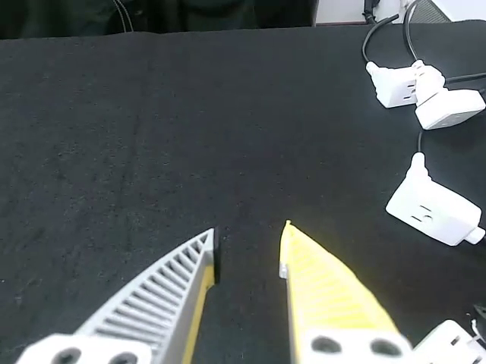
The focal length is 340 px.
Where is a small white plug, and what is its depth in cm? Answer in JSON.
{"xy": [393, 83], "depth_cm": 30.2}
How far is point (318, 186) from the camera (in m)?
0.261
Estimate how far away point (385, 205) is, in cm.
25.0
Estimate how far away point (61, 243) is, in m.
0.236
